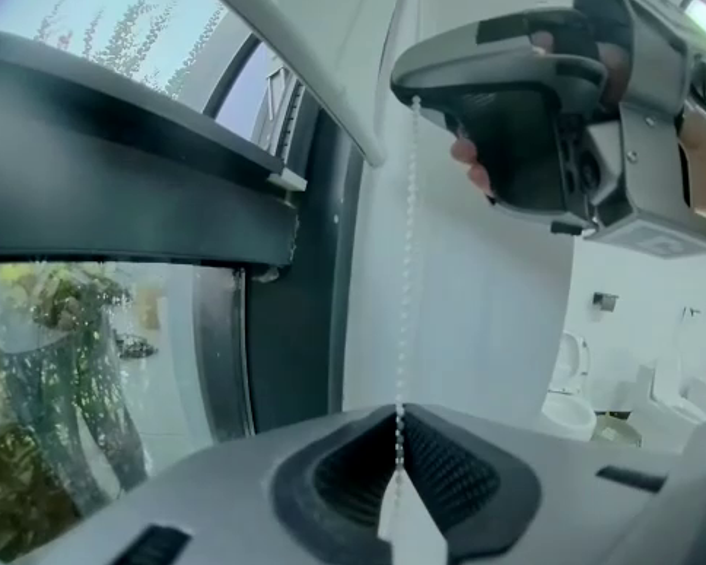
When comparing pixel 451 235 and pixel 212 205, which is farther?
pixel 451 235

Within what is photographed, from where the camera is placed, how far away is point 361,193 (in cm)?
24.4

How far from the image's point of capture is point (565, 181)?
0.258 feet

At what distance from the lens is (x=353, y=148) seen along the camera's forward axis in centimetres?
21.7

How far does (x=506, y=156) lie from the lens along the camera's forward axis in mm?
97

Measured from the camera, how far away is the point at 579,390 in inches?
35.68

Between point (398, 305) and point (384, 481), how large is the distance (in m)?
0.166

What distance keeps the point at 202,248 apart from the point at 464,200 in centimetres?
23.1

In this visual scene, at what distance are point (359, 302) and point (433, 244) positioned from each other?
103 millimetres

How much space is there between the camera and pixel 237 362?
0.943ft

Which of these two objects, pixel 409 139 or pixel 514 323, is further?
pixel 409 139

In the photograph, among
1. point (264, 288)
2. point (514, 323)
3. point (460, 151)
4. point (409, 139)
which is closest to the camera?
point (460, 151)

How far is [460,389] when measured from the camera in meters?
0.199

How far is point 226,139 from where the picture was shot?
0.136 m

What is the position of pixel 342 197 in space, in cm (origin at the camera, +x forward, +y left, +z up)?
(21.5, 1.2, 8.4)

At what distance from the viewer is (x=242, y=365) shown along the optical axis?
0.285 m

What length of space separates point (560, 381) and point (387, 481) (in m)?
1.740

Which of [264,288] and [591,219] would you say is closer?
[591,219]

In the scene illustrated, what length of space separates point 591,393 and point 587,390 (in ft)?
0.279

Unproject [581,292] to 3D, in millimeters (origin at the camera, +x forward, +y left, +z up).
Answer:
(1159, -1763, -48)

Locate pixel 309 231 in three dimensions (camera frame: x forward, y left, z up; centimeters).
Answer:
(23.0, 4.5, 5.3)

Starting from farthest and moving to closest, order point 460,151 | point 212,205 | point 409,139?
point 409,139, point 212,205, point 460,151

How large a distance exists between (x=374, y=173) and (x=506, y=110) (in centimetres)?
16.3
